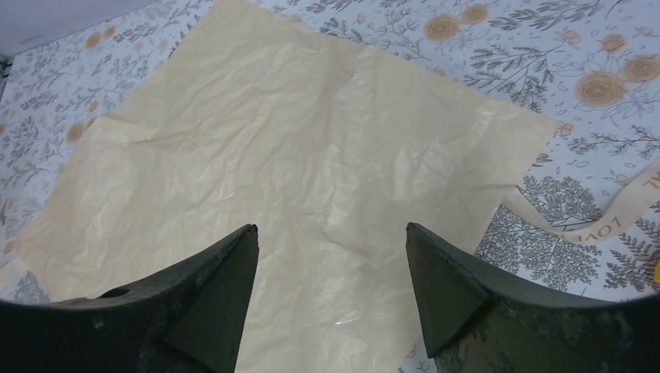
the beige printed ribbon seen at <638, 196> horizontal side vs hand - Right
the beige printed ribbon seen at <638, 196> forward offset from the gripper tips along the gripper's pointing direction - 102 mm
